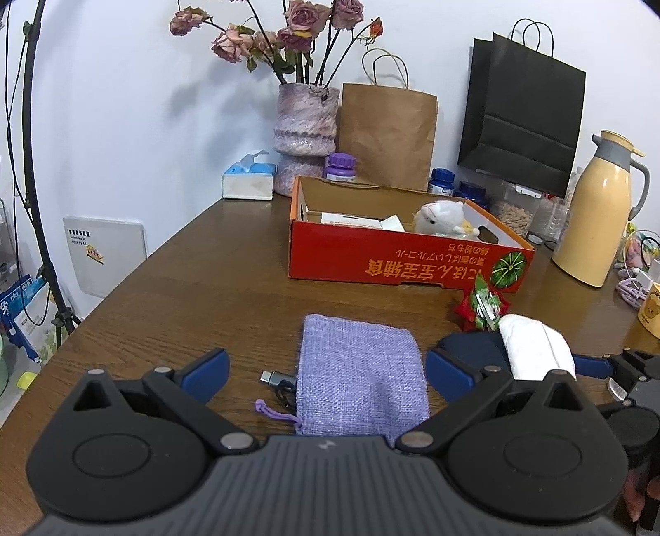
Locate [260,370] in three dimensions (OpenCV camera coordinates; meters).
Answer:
(-0.053, 0.075, 0.229)

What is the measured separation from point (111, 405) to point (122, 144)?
93.2cm

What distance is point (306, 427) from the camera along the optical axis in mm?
158

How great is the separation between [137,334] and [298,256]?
0.187 metres

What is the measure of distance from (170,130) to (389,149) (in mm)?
565

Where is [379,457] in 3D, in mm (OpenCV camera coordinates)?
(10, 37, 54)

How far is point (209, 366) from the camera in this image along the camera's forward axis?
0.376 ft

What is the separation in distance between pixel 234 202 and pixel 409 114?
399mm

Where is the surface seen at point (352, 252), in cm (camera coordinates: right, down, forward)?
(2.6, -2.5, 33.4)

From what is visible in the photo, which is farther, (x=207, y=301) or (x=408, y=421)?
(x=207, y=301)

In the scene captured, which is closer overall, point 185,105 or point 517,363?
point 517,363

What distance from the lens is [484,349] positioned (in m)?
0.235

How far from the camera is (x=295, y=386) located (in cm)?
20.3

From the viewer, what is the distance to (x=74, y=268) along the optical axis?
3.015 feet

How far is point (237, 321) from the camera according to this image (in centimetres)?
27.7

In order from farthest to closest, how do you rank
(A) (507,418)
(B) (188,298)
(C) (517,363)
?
1. (B) (188,298)
2. (C) (517,363)
3. (A) (507,418)

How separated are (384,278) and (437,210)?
0.409ft

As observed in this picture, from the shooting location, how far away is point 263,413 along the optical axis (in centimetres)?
18.4

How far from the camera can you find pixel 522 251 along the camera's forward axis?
0.349 meters

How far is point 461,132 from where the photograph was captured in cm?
62.7

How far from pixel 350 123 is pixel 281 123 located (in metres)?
0.149

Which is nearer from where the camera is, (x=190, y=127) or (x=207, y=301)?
(x=207, y=301)

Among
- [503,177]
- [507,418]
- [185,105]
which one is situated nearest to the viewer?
[507,418]
